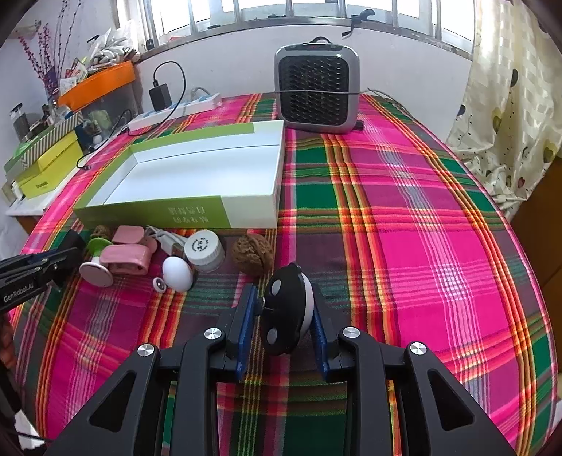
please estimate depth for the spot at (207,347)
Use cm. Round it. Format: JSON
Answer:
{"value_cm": 7}
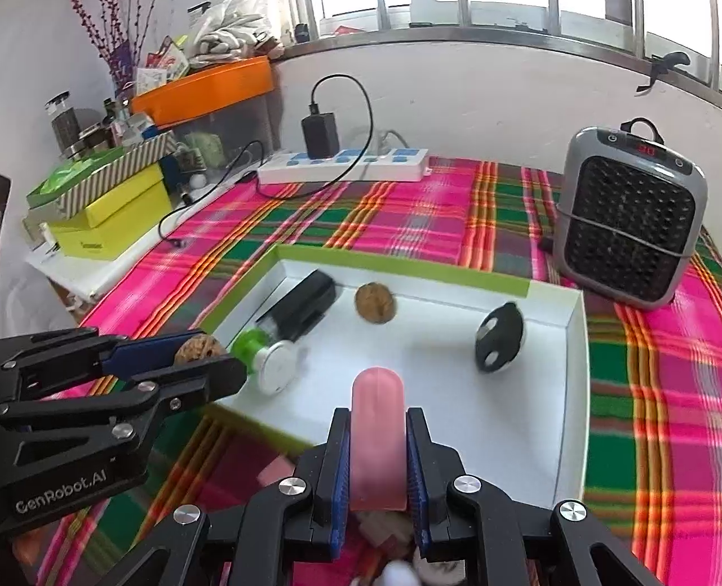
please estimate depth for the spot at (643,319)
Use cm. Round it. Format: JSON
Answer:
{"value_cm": 21}
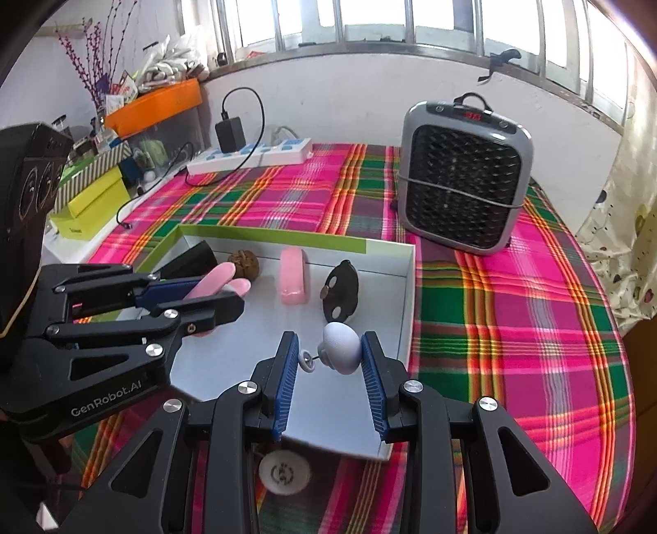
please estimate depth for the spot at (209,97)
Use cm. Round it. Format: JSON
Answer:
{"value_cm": 48}
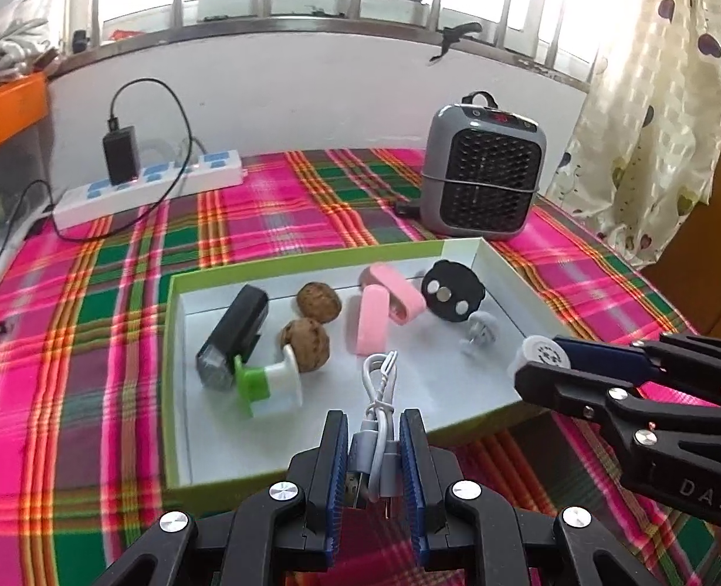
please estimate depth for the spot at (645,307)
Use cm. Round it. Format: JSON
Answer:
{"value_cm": 31}
